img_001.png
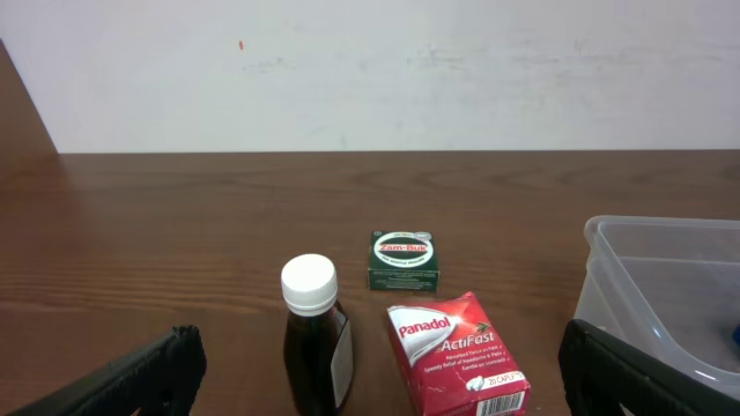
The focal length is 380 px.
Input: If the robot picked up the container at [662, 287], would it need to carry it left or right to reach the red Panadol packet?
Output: Left.
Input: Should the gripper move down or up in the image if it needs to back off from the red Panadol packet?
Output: Up.
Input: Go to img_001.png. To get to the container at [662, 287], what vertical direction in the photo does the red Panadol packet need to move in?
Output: Up.
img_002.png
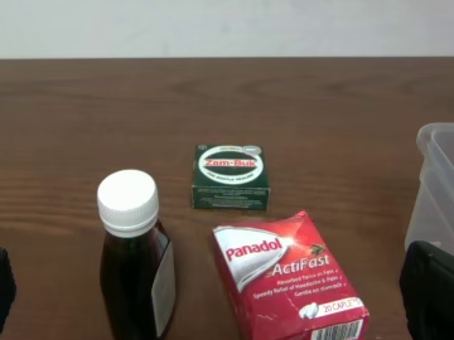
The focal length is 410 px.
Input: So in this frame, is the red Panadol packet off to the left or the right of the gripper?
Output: Right.
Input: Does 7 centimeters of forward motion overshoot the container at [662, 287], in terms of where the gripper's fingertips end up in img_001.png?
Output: No.
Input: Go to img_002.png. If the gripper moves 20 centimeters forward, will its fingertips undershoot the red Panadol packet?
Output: No.
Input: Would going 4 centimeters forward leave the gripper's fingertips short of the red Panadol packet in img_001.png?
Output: Yes.
